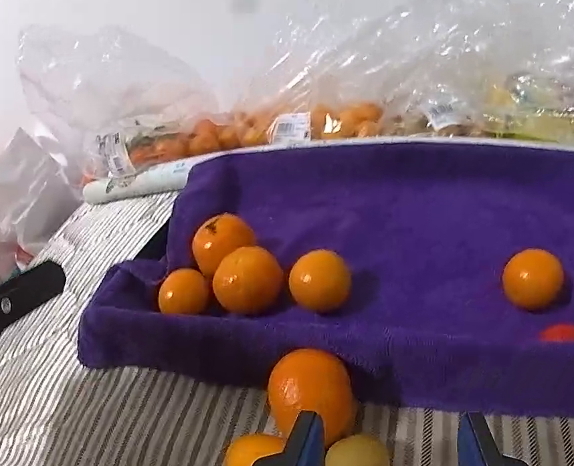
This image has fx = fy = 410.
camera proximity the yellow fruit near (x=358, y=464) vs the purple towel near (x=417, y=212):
the yellow fruit
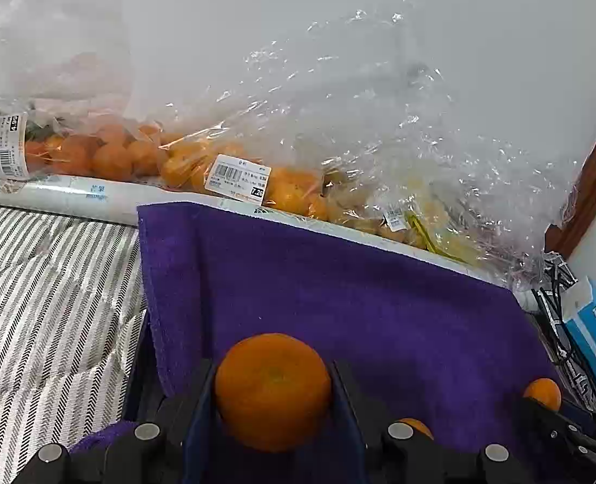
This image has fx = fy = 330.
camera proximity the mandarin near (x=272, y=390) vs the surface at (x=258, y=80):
the mandarin near (x=272, y=390)
